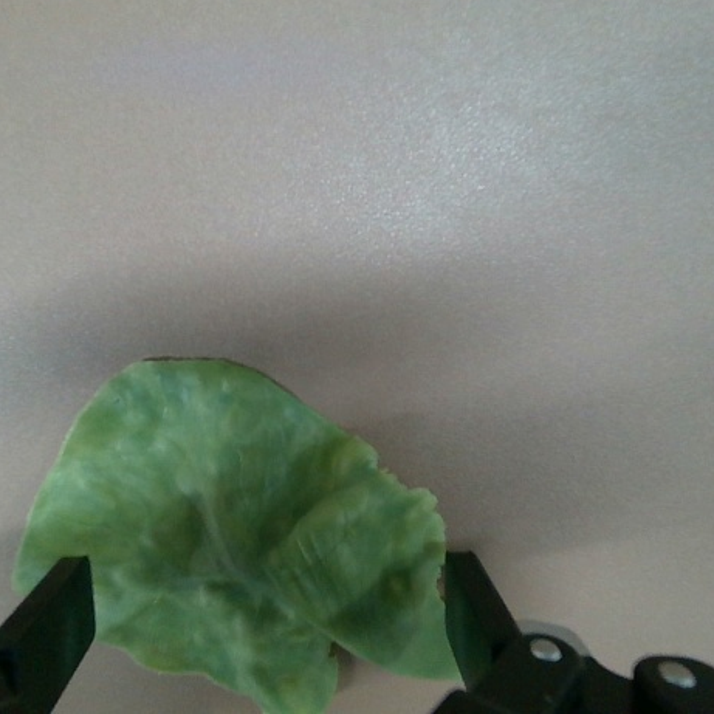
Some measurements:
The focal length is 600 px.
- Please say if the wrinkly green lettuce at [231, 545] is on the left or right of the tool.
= left
